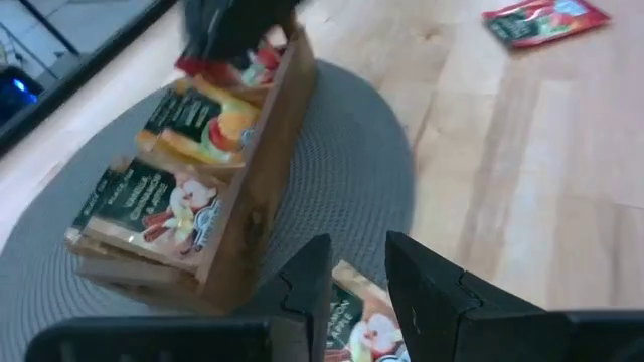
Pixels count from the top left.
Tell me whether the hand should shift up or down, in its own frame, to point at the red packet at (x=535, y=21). up
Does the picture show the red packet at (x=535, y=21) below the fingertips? no
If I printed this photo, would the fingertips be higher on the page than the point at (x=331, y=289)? yes
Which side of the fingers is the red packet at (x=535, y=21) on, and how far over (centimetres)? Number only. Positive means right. +17.1
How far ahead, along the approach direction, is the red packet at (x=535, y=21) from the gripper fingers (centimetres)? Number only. 21.3
